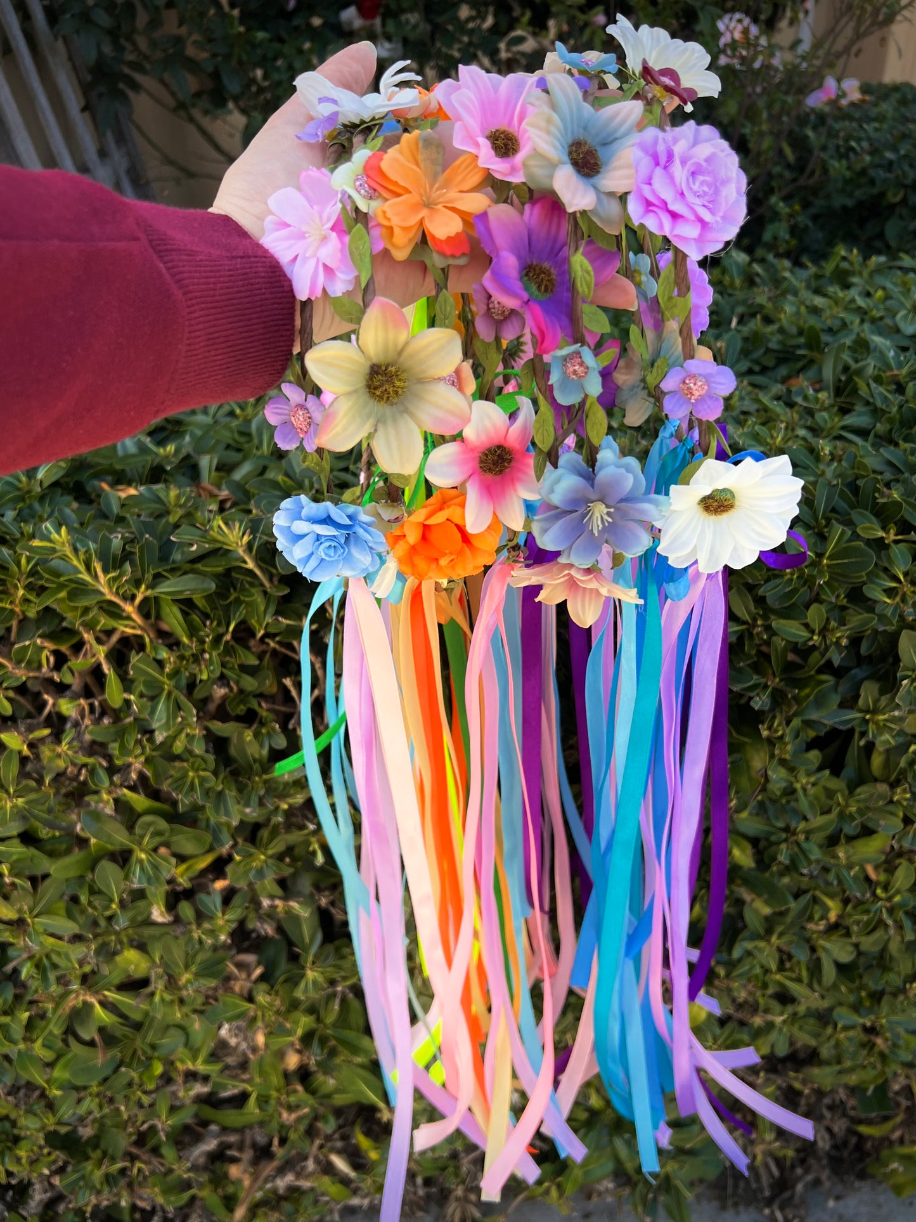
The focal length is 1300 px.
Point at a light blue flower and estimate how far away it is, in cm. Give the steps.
Pixel: (596, 507)
Edges: (534, 524), (665, 496)
Size in pixels = sqrt((665 - 534)^2 + (524 - 496)^2) = 134 px
Physical size ≈ 6.1 cm
Depth = focal length * physical size / size in pixels = 1300 * 6.1 / 134 = 59.2 cm
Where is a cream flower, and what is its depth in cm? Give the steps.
Pixel: (388, 386)
Edges: (383, 297), (391, 470)
Size in pixels = sqrt((391 - 383)^2 + (470 - 297)^2) = 173 px
Physical size ≈ 7.7 cm
Depth = focal length * physical size / size in pixels = 1300 * 7.7 / 173 = 57.9 cm
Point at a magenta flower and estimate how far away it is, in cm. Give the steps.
Pixel: (542, 267)
Edges: (482, 213), (631, 308)
Size in pixels = sqrt((631 - 482)^2 + (308 - 213)^2) = 177 px
Physical size ≈ 8.0 cm
Depth = focal length * physical size / size in pixels = 1300 * 8.0 / 177 = 58.8 cm
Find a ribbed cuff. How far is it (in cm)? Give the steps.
Pixel: (221, 307)
Edges: (192, 212), (250, 397)
Size in pixels = sqrt((250 - 192)^2 + (397 - 212)^2) = 194 px
Physical size ≈ 9.4 cm
Depth = focal length * physical size / size in pixels = 1300 * 9.4 / 194 = 63.0 cm
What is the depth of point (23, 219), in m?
0.561
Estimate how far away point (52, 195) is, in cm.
57.4
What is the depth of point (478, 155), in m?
0.576
